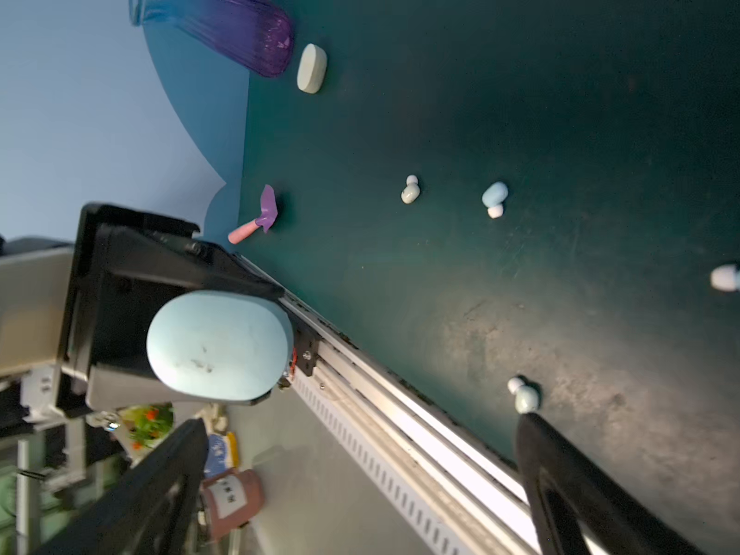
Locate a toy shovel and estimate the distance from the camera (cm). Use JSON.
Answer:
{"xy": [262, 217], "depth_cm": 58.1}

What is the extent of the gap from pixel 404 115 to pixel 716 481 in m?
0.347

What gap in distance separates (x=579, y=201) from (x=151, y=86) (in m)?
0.715

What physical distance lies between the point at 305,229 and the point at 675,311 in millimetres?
420

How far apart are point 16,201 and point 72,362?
0.605 metres

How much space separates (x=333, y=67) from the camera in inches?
16.44

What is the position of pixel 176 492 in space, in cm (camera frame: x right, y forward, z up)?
(-5.3, 8.4, -5.5)

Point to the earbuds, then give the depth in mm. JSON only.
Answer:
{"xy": [495, 198], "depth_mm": 265}

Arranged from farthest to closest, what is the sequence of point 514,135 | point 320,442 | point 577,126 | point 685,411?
1. point 320,442
2. point 514,135
3. point 577,126
4. point 685,411

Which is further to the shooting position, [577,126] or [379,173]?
[379,173]

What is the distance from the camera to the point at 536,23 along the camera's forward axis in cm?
24.1

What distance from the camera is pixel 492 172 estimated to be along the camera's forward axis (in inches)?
10.85

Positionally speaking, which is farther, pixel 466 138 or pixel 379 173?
pixel 379 173

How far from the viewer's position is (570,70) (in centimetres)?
23.0

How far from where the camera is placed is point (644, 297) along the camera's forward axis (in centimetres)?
21.4

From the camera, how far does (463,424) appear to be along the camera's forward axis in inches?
12.59

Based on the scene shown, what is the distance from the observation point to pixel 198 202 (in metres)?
0.657

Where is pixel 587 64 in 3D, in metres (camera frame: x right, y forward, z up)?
(0.152, 0.222, 0.140)

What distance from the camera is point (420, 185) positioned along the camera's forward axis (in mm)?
329
